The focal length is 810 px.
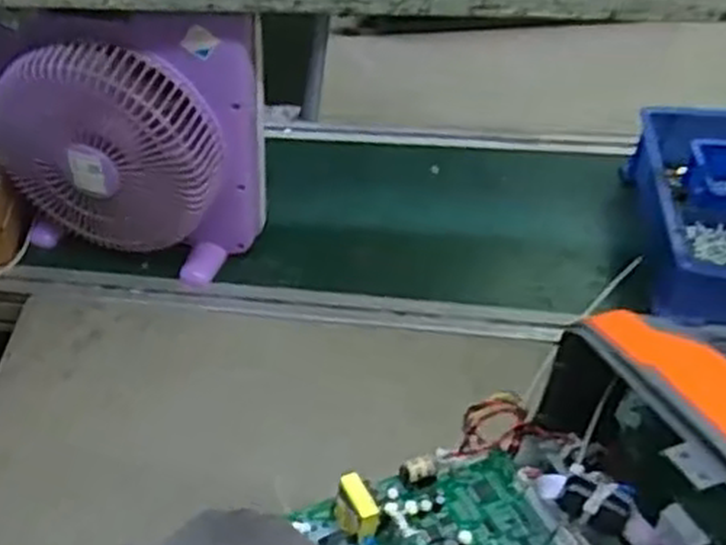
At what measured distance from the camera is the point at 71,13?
756 mm

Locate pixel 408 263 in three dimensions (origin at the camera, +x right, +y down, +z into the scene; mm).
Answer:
(49, -10, 1043)

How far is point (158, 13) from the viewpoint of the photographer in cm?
73.9

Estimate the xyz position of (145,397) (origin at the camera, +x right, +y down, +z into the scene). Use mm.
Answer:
(-235, 136, 856)

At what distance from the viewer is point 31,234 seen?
3.216ft

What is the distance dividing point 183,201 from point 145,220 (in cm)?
5.5

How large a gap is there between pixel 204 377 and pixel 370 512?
17.78 inches

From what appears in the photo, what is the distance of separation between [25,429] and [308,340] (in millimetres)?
331

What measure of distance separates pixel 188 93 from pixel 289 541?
580mm

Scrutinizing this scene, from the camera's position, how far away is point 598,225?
1.093 metres

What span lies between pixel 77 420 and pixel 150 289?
19.7cm

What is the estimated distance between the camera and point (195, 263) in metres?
0.955

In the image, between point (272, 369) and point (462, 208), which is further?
point (462, 208)

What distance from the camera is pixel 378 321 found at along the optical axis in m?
0.963

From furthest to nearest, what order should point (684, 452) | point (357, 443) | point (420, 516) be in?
point (357, 443)
point (420, 516)
point (684, 452)

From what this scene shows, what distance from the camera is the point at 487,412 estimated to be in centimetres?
52.2

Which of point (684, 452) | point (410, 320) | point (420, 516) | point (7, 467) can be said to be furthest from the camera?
point (410, 320)

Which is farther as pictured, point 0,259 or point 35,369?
point 0,259

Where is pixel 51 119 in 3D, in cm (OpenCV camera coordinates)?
(-32.2, -16.0, 80.7)

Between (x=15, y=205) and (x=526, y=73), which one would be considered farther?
(x=526, y=73)

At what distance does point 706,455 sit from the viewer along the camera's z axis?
1.458 feet

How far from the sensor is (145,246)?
0.890m

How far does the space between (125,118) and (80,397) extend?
0.297 m
